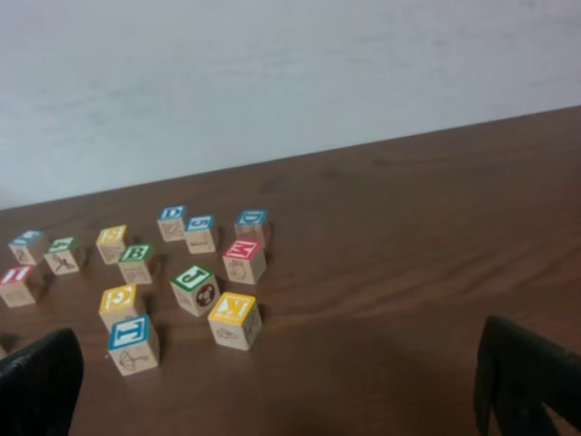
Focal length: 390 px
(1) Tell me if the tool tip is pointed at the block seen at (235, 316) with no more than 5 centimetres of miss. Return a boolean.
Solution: False
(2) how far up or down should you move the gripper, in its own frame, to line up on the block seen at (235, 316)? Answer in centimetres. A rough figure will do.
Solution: The up/down move of the end effector in its own frame that lines it up with the block seen at (235, 316) is 12 centimetres down.
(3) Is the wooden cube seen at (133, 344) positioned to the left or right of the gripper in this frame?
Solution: Left for the wooden cube seen at (133, 344).
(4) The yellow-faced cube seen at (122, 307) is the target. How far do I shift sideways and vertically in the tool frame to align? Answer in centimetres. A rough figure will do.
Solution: It's 13 centimetres to the left and 14 centimetres down in the gripper's frame.
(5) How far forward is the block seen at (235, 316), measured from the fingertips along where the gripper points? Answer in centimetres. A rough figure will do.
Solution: About 17 centimetres along the axis.
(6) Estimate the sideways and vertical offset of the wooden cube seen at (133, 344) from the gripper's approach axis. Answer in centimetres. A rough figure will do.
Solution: In the tool frame, pointing the fingers straight at the wooden cube seen at (133, 344) calls for a shift of 10 centimetres to the left and 14 centimetres down.
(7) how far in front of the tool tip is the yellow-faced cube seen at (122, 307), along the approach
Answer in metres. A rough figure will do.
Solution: Approx. 0.20 metres.
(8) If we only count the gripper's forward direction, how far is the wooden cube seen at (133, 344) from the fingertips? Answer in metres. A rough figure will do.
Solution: 0.15 metres.
